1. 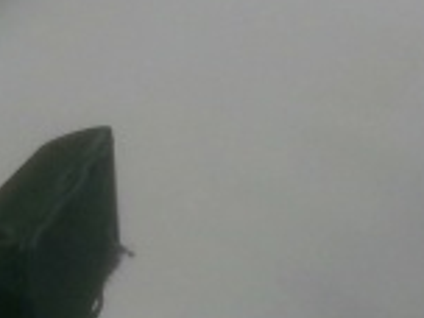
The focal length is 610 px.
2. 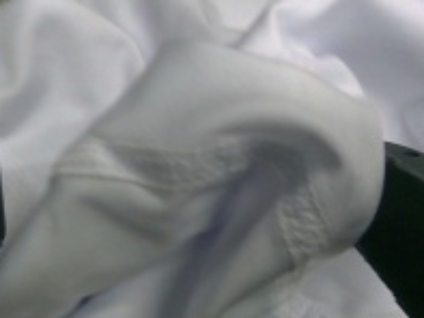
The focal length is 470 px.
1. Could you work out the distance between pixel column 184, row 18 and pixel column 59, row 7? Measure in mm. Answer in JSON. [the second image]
{"result_mm": 30}
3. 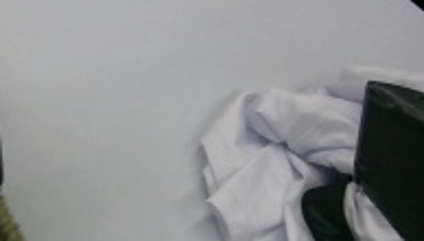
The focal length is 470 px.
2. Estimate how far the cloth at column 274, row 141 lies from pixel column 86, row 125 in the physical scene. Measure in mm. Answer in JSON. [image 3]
{"result_mm": 142}
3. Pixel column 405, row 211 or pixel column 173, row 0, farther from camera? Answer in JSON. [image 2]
{"result": "pixel column 173, row 0"}
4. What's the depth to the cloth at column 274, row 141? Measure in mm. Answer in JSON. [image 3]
{"result_mm": 374}
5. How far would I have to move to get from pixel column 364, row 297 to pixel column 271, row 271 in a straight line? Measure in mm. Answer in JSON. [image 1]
{"result_mm": 31}
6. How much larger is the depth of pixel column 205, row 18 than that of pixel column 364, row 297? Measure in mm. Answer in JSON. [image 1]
{"result_mm": 109}
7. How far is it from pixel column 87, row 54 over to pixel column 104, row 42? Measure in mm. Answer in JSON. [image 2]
{"result_mm": 5}
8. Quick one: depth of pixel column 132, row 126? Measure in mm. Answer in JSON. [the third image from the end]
{"result_mm": 262}
